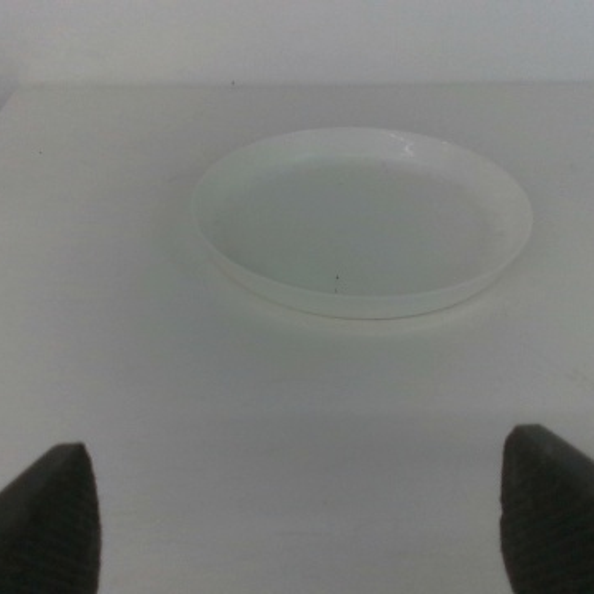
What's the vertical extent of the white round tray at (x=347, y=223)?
17 mm.
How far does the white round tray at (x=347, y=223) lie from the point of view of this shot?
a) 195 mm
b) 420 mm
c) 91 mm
b
